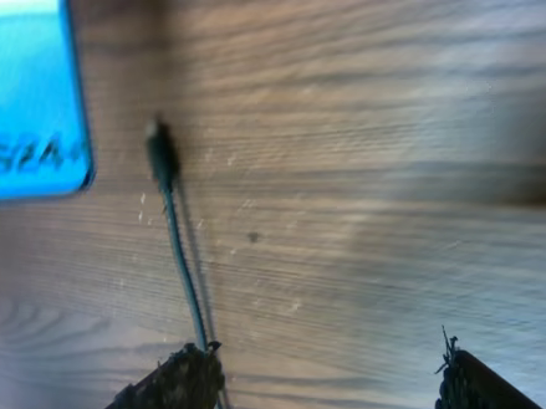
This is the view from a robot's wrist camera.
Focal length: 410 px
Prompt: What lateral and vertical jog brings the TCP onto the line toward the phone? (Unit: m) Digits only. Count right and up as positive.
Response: -0.098, 0.042

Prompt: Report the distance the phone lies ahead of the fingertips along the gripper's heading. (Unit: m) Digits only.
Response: 0.049

